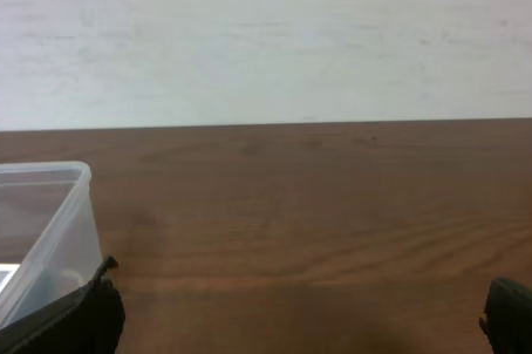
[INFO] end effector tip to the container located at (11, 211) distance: 32 cm
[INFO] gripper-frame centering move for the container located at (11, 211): left 24 cm, then down 9 cm
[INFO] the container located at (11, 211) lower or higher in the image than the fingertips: higher
